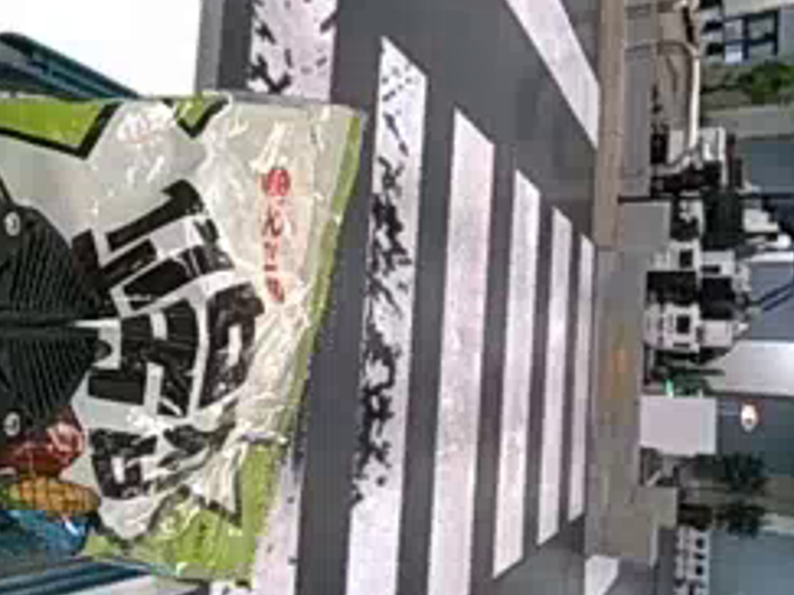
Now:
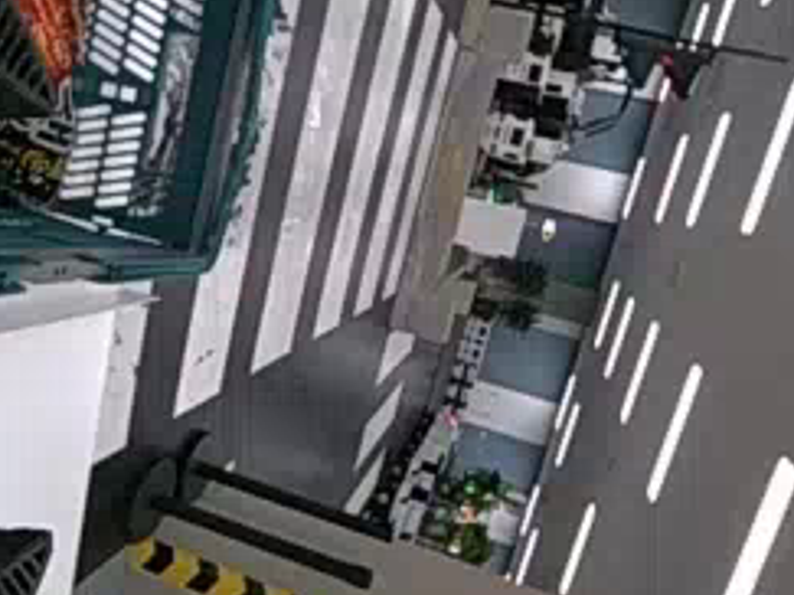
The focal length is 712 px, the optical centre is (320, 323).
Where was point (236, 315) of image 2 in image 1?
[399, 559]
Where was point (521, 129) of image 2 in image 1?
[685, 315]
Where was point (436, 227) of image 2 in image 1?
[615, 433]
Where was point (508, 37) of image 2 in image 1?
[646, 229]
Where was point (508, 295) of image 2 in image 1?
[721, 497]
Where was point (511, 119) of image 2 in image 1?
[672, 308]
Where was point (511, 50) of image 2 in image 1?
[654, 241]
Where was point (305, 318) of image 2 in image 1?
[480, 554]
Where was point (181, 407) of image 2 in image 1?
out of view
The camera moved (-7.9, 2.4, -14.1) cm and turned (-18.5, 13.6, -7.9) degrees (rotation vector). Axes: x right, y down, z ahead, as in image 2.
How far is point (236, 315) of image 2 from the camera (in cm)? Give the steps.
Match in image 1: (399, 559)
Lens distortion: small
Corrected for the turn = (399, 559) rotated by (18.5, -13.6, 7.9) degrees = (212, 318)
Disparity in x = 212 - 236 = -24 px
Pixels from centre = 212 - 320 = -108 px
Depth = (focal length * move right - pixels from centre * move ahead) / disparity = (712 * (-7.9) - (-108) * (-14.1)) / (-24) = (-5624.8 - 1522.8) / (-24) = -7147.6 / (-24) = 297.8 cm
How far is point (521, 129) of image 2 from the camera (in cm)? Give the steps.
Match in image 1: (685, 315)
Lens distortion: small
Corrected for the turn = (685, 315) rotated by (18.5, -13.6, 7.9) degrees = (515, 125)
Disparity in x = 515 - 521 = -6 px, too small to triangulate
Depth by eye ≈ 865.5 cm
